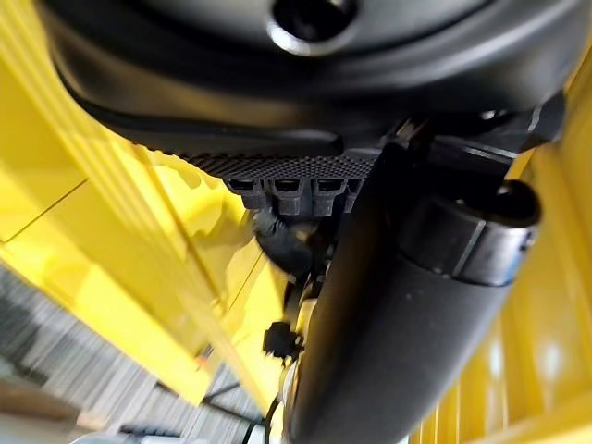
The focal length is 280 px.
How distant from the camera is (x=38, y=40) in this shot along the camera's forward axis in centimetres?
11.3

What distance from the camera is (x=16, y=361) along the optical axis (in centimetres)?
59.1

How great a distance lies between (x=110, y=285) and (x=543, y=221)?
744mm

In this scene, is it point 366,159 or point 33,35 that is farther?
point 33,35

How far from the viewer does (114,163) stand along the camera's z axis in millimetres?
155

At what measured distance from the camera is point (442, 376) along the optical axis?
6.8 centimetres

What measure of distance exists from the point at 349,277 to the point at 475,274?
0.026 meters

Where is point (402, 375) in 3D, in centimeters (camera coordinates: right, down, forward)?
(2.4, 3.5, 6.9)

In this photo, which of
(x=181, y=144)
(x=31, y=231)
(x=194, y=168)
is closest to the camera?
(x=181, y=144)

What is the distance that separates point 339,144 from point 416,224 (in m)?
0.024

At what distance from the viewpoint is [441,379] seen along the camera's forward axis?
6.8 cm

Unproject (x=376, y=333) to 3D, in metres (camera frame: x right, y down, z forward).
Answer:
(0.016, 0.023, 0.065)

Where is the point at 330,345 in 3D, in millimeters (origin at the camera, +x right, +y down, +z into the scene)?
(6, 30, 76)

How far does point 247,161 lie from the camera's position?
0.268ft

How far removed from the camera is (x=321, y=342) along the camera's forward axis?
81 millimetres

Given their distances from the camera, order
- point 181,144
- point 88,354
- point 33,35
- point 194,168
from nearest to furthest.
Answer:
point 181,144 < point 33,35 < point 194,168 < point 88,354

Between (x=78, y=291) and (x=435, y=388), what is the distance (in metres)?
0.665

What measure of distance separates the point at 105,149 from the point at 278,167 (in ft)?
0.396

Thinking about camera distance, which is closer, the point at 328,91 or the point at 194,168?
the point at 328,91

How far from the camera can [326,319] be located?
78mm

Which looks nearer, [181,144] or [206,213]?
[181,144]

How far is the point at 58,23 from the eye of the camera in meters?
0.042

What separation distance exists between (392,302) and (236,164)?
5.8cm
